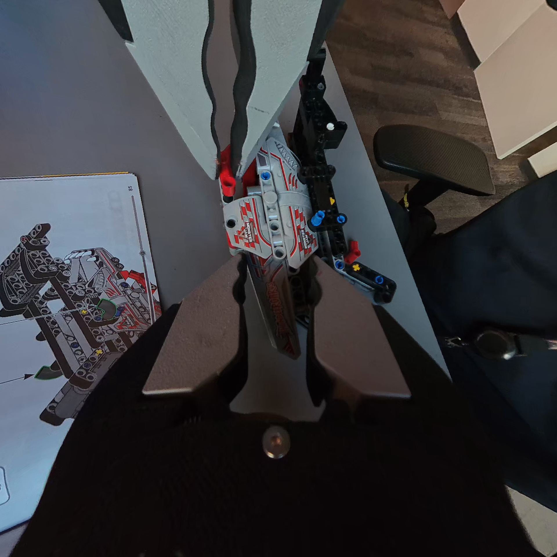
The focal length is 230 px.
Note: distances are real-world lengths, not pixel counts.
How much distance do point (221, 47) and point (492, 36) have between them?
2.94 metres

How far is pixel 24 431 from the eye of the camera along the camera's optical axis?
10.9 cm

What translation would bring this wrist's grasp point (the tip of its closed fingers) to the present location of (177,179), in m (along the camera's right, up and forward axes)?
(-0.079, 0.063, 0.032)

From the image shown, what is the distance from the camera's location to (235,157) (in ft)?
0.40

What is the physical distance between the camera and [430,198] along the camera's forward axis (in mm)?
451

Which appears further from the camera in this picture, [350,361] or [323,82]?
[323,82]

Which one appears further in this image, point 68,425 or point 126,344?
point 126,344

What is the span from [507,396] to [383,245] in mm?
188

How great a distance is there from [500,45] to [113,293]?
10.118 feet

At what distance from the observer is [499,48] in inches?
72.01

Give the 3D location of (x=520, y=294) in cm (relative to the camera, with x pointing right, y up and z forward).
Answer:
(23.8, -1.6, 23.0)

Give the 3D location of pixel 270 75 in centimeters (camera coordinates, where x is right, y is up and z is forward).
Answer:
(-0.3, 7.8, 9.0)

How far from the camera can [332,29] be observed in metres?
1.54

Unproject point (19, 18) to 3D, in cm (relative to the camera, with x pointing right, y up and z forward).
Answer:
(-20.0, 20.0, 18.0)

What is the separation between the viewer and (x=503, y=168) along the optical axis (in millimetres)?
1771

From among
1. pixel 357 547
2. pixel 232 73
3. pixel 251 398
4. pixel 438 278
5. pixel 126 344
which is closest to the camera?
pixel 357 547

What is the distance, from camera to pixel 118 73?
19.4 centimetres

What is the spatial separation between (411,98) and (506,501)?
2215 millimetres

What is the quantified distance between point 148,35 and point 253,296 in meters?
0.14

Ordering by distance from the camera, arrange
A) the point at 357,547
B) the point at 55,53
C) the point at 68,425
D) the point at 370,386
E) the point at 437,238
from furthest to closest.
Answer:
the point at 437,238 → the point at 55,53 → the point at 68,425 → the point at 370,386 → the point at 357,547

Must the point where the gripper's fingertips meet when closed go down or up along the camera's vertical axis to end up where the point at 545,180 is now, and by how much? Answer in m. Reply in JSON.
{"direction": "up", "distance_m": 0.085}

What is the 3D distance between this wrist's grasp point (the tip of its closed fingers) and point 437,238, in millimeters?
285

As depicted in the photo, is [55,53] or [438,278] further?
[438,278]

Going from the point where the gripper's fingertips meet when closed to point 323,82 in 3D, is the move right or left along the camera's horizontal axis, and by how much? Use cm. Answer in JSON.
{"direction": "right", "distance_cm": 2.9}

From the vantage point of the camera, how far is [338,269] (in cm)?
14.4

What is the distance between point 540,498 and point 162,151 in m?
0.50

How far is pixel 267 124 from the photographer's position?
0.346ft
